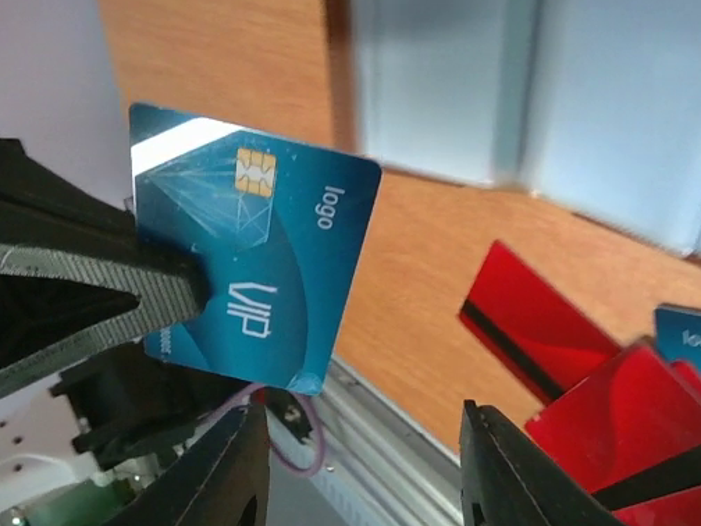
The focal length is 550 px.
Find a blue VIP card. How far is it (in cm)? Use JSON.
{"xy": [253, 251], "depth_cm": 13.1}
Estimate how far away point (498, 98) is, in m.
0.176
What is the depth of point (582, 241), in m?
0.190
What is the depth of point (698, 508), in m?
0.184
